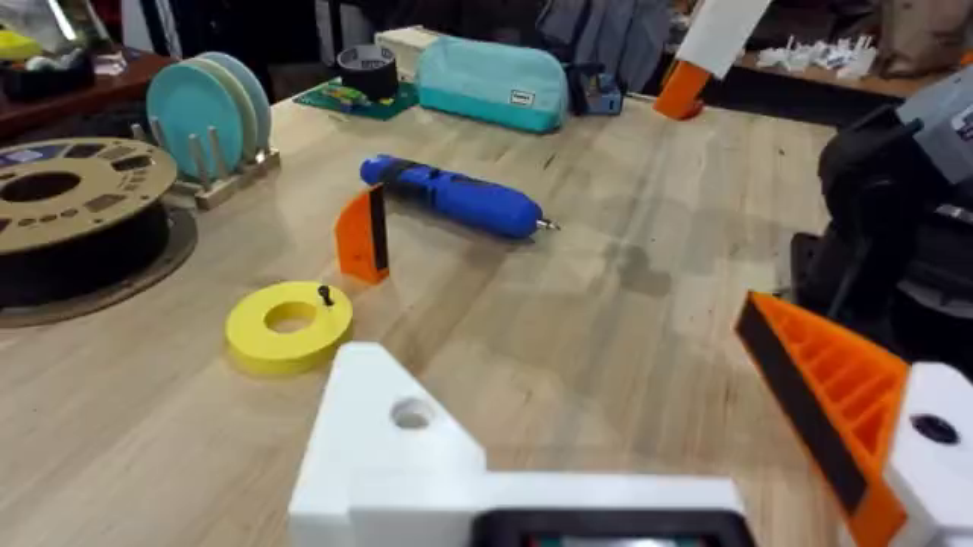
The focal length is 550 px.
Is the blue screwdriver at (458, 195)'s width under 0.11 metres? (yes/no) Yes
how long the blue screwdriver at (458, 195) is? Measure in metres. Roughly 0.215 metres
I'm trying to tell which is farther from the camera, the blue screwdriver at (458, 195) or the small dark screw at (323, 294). The blue screwdriver
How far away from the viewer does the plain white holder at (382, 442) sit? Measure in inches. Roughly 4.7 inches
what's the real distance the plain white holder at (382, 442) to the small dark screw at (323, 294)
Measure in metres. Roughly 0.310 metres
